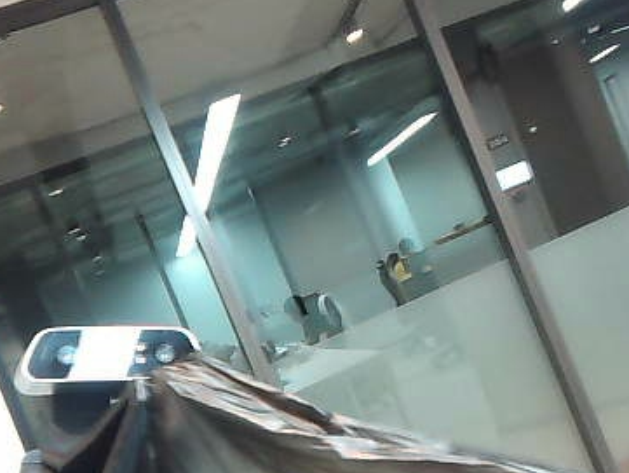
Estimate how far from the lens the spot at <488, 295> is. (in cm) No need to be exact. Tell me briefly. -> The camera sees the spot at <488, 295> at a depth of 300 centimetres.
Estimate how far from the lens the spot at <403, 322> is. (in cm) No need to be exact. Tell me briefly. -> The camera sees the spot at <403, 322> at a depth of 295 centimetres.
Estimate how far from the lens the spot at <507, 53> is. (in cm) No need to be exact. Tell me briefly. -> The camera sees the spot at <507, 53> at a depth of 329 centimetres.
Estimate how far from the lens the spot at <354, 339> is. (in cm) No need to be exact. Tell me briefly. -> The camera sees the spot at <354, 339> at a depth of 292 centimetres.
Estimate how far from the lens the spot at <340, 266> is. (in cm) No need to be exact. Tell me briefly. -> The camera sees the spot at <340, 266> at a depth of 317 centimetres.
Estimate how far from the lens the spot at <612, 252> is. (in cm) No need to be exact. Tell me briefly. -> The camera sees the spot at <612, 252> at a depth of 310 centimetres.
